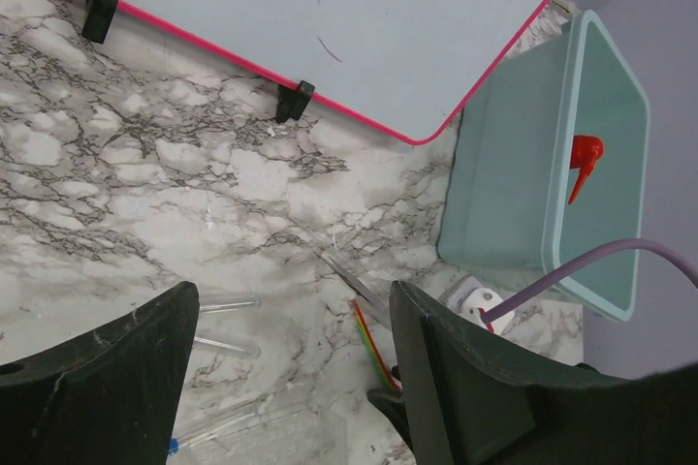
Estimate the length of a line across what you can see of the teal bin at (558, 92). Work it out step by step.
Real size: about 23.4 cm
Opposite edges: (460, 134), (645, 167)
Size in the image = sqrt((645 - 460)^2 + (167 - 134)^2) = 188 px
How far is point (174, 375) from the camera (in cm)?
11.9
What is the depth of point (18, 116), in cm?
25.5
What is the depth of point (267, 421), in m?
0.355
